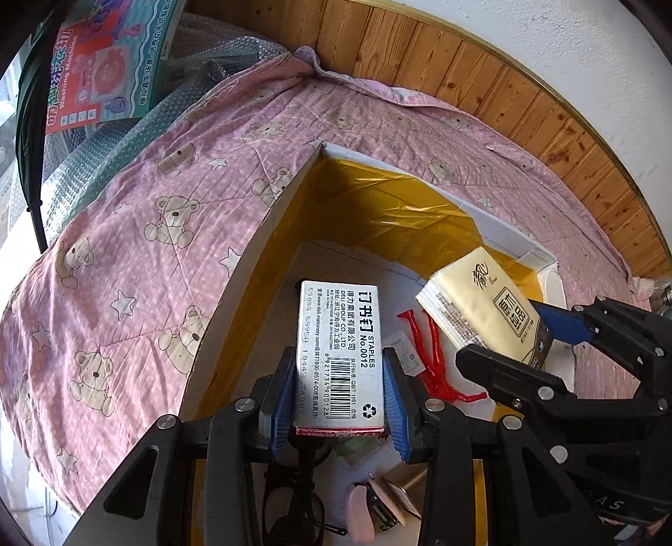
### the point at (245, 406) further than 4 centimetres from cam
yes

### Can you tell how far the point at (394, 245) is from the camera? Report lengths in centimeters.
23.4

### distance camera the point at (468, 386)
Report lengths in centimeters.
22.7

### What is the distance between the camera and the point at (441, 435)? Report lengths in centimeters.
6.1

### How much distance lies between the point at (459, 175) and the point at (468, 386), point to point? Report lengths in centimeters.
32.3

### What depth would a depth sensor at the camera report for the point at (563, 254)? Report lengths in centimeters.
38.8

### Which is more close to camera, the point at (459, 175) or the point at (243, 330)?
point at (243, 330)

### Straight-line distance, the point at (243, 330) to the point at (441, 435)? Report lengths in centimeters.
13.0

